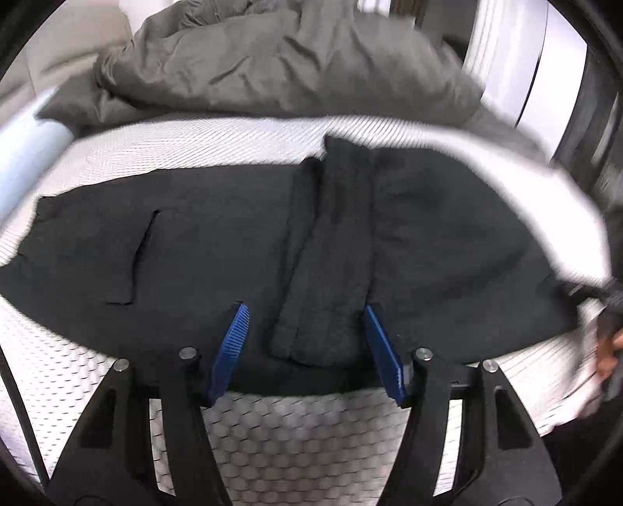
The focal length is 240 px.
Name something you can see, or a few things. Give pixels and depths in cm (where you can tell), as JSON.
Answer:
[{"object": "honeycomb-patterned mattress", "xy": [296, 436], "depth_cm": 10.6}, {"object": "black pants", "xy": [218, 249]}, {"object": "rumpled grey duvet", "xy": [280, 58], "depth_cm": 37.7}]

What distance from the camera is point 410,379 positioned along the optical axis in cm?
6.6

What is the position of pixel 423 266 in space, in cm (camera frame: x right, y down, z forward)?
(8.2, 1.2, 15.4)

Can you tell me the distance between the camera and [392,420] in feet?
0.37

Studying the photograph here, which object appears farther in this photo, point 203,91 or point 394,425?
point 203,91

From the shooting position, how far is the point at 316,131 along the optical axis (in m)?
0.40

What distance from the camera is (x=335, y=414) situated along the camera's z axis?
0.12m

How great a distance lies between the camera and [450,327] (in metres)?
0.13

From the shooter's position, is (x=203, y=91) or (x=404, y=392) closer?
(x=404, y=392)

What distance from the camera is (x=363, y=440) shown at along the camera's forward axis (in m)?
0.11

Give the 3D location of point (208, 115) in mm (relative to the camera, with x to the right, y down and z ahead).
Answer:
(-194, -265, 397)

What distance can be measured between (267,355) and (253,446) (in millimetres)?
58

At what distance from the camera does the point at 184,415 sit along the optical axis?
0.04m

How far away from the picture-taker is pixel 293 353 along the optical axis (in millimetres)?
118

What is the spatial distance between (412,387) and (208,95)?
1.705 feet

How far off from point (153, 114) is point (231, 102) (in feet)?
0.65

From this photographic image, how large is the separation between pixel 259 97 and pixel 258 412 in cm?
47.4

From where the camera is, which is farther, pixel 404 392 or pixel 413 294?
pixel 413 294
